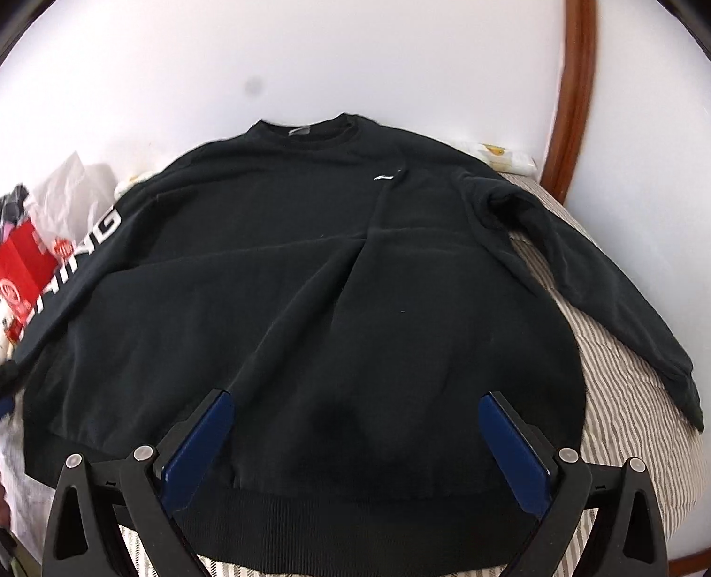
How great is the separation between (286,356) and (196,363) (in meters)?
0.072

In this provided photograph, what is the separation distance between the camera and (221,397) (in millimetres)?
95

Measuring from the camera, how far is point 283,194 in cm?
37.9

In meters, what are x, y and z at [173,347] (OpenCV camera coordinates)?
(-0.147, 0.046, 0.197)

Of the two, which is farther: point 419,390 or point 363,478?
point 419,390

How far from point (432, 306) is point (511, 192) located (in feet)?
0.556

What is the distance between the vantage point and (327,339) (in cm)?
20.5

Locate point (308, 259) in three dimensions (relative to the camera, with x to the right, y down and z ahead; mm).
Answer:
(-43, -27, 260)

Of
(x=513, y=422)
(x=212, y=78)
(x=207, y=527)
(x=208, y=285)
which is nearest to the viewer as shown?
(x=513, y=422)

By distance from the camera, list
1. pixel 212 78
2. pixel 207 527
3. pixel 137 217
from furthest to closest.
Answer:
pixel 212 78, pixel 137 217, pixel 207 527

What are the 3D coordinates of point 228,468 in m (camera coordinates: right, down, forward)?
(-0.077, 0.107, 0.138)

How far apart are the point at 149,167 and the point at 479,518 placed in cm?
79.0

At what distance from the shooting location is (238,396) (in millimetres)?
170

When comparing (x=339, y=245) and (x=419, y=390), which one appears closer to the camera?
(x=419, y=390)

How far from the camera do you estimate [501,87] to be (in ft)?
1.495

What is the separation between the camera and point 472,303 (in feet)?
0.729

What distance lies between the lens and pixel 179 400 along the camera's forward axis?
16.2 cm

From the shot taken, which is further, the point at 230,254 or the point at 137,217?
the point at 137,217

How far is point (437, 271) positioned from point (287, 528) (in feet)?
0.742

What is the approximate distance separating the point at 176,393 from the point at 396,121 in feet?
1.903

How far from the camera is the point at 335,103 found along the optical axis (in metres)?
0.484

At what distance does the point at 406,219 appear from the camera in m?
0.313

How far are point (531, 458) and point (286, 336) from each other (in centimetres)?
17.4
